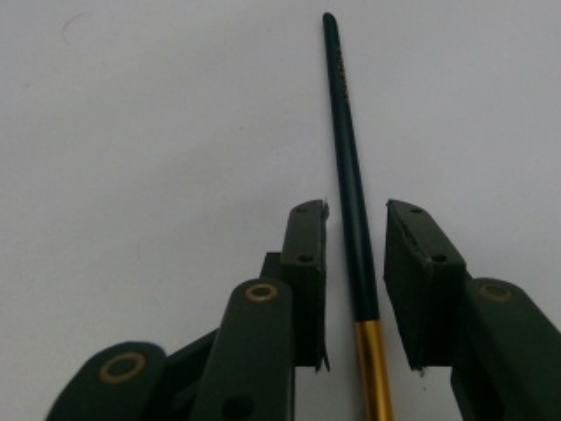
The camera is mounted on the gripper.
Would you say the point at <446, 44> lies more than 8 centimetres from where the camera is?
Yes
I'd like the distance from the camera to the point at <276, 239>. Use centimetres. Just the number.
12.6
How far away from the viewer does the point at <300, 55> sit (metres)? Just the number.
0.142
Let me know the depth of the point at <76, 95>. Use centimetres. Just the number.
14.9
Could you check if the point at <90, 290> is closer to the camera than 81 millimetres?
No
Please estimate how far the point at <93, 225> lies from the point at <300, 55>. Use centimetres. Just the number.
9.5
